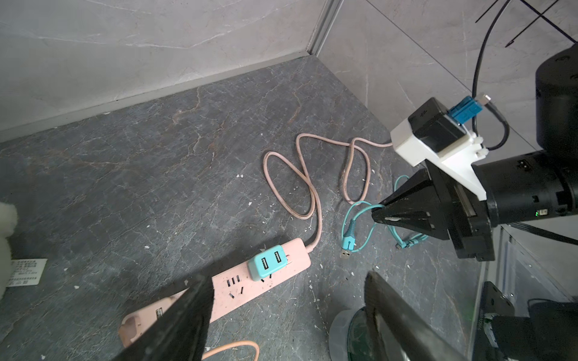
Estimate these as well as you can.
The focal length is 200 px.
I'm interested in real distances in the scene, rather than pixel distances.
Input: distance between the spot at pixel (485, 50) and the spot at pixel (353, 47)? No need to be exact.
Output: About 0.32 m
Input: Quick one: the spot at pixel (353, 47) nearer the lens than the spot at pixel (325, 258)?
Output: No
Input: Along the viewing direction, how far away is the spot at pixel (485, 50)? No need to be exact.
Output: About 0.45 m
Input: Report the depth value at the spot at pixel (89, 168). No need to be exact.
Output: About 0.29 m
